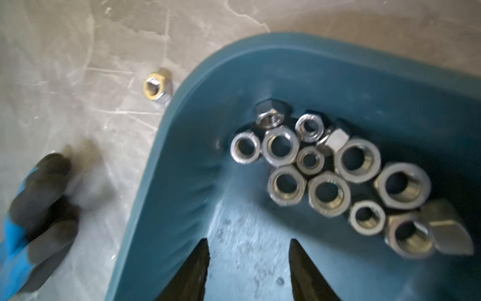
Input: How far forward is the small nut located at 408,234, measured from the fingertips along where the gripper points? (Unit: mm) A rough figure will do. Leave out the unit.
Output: 9
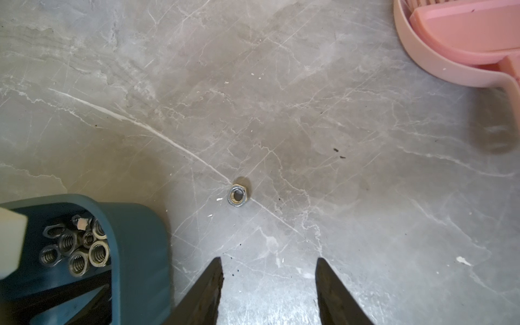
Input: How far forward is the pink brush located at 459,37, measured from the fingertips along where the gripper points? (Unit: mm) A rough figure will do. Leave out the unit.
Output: 115
